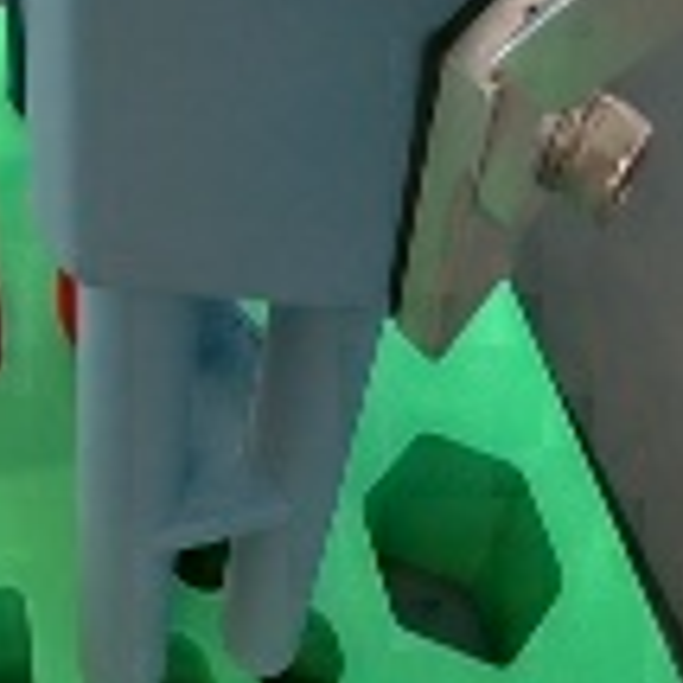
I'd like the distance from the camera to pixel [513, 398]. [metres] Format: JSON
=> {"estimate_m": 0.296}
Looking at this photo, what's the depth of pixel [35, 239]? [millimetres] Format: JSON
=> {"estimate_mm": 289}
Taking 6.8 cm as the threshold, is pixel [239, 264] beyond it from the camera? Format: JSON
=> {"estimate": true}
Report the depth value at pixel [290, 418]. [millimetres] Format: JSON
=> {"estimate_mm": 172}
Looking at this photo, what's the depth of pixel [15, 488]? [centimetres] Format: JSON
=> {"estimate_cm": 24.8}
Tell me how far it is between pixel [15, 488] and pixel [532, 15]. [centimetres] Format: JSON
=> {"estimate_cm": 18.2}
